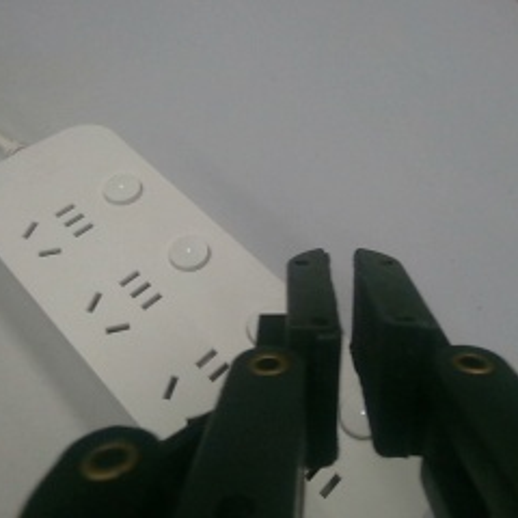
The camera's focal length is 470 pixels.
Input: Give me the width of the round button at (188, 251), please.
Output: About 1.4 centimeters.
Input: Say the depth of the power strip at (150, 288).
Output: About 16.6 centimeters.
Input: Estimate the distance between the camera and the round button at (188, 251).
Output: About 17.3 centimeters.
